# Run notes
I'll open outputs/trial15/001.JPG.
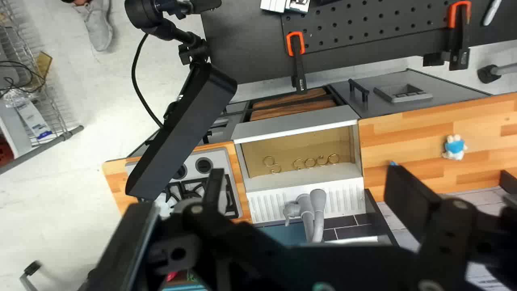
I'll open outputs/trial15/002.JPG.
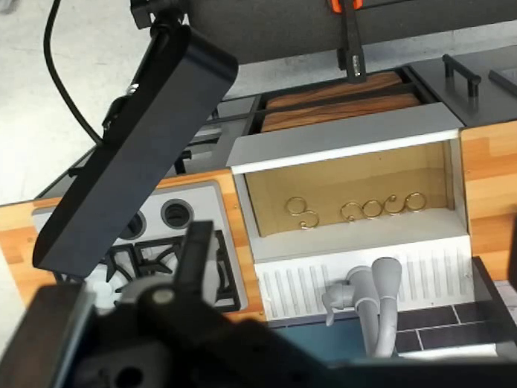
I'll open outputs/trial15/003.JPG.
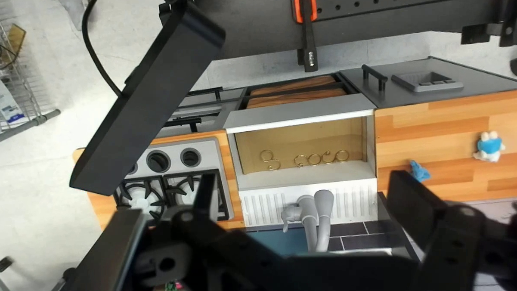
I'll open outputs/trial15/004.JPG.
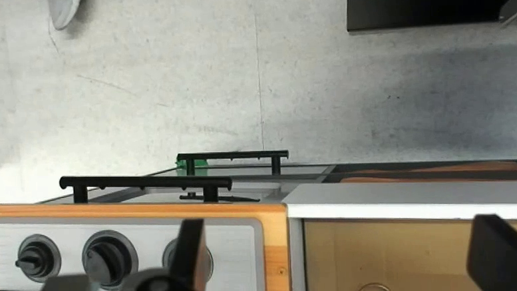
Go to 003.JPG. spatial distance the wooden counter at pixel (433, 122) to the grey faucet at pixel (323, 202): 11.5 inches
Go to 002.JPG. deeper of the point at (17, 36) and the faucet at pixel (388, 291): the point at (17, 36)
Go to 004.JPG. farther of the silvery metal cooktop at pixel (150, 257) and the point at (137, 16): the point at (137, 16)
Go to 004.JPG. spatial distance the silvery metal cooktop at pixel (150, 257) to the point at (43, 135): 33.1 inches
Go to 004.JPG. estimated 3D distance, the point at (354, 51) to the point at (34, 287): 30.0 inches
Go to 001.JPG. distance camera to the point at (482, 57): 45.7 inches
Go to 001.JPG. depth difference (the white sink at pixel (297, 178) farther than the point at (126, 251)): 31.4 inches
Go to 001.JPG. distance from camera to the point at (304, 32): 20.9 inches
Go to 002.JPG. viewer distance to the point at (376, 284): 32.5 inches
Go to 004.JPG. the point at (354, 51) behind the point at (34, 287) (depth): 19.2 inches
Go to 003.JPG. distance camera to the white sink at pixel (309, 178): 31.5 inches
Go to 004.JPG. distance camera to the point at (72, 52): 47.5 inches
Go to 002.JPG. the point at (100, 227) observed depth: 13.4 inches
